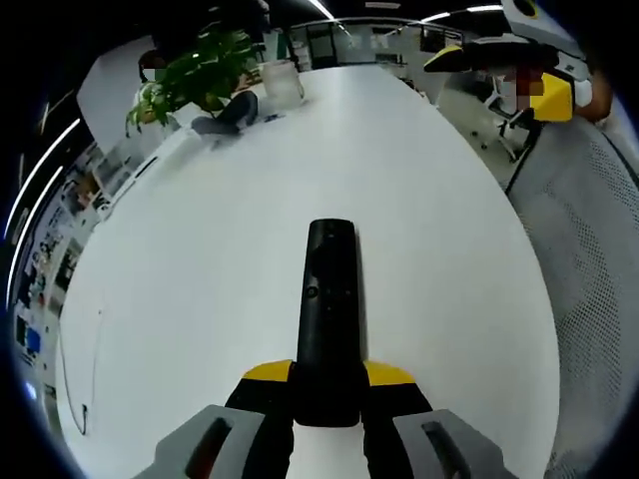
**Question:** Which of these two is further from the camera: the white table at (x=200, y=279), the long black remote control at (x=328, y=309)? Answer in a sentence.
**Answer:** The white table is the farther one.

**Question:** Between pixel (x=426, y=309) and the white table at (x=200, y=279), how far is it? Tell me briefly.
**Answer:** approx 212 millimeters

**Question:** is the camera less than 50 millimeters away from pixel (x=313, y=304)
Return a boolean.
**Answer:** false

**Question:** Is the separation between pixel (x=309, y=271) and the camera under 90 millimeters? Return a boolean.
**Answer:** false

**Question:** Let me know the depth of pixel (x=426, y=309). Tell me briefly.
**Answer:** 142 millimeters or so.

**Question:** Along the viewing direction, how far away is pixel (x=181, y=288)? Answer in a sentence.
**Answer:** The depth is 186 millimeters.

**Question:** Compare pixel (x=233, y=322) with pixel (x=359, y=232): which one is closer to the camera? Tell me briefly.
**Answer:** Closer: pixel (x=233, y=322)

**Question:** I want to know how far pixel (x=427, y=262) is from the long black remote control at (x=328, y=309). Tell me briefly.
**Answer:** About 94 millimeters, straight-line.

